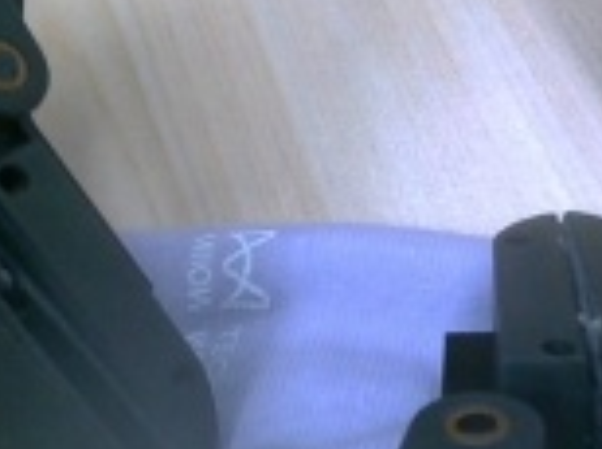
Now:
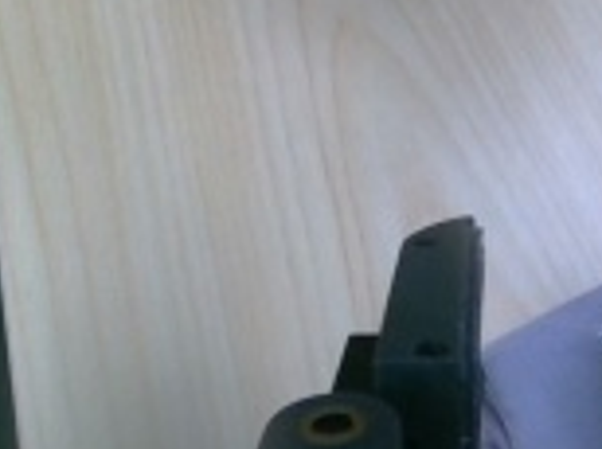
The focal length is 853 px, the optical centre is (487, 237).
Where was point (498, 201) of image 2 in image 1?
hidden
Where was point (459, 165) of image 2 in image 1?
hidden
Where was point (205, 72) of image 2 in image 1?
out of view
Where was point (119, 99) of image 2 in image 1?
out of view
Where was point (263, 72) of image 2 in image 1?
out of view
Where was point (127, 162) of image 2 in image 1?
out of view
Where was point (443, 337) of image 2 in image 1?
on the gripper
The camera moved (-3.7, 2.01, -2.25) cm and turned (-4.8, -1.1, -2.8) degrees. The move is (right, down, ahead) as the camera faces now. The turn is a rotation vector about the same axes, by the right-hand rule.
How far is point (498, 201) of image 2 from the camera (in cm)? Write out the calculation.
Same point in image 1: hidden, so can't triangulate
Depth by eye ≈ 14.2 cm
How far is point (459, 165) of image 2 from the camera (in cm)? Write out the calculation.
Same point in image 1: hidden, so can't triangulate
Depth by eye ≈ 14.6 cm
